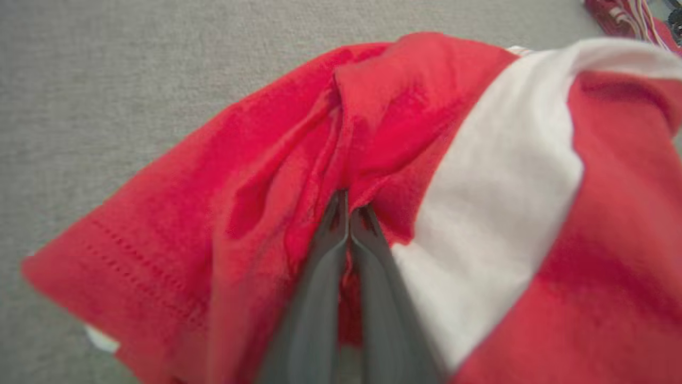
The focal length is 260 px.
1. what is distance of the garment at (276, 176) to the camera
About 9.9 cm
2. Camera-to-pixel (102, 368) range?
About 7.2 cm
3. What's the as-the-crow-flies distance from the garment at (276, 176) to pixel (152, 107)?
About 5.5 cm
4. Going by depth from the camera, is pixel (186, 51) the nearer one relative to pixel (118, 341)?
No
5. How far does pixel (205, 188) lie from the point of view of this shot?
About 9.3 cm
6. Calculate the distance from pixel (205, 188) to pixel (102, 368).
About 6.2 cm
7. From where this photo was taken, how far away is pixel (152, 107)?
About 9.7 cm
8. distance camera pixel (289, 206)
About 9.1 cm
